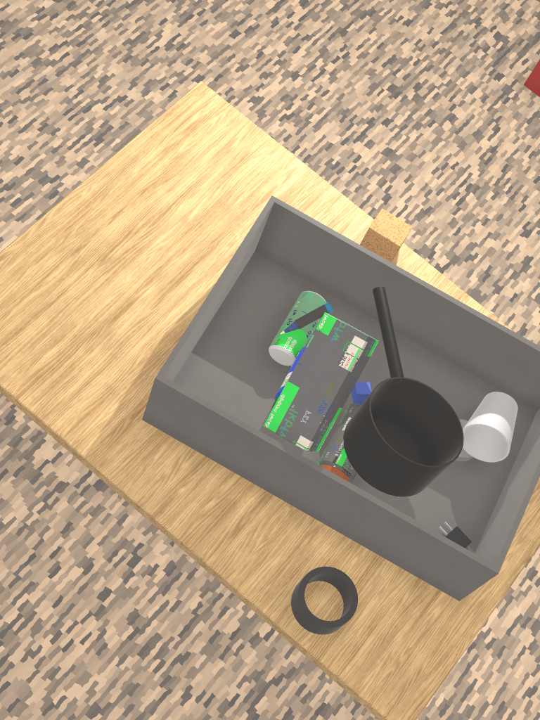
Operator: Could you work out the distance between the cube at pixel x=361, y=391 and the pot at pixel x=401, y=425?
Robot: approximately 0.09 meters
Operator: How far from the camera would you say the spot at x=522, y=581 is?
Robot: approximately 2.84 meters
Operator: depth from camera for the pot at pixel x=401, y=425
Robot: approximately 2.02 meters
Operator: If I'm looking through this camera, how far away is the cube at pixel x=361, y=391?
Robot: approximately 2.01 meters
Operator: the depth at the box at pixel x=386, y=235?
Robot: approximately 2.16 meters
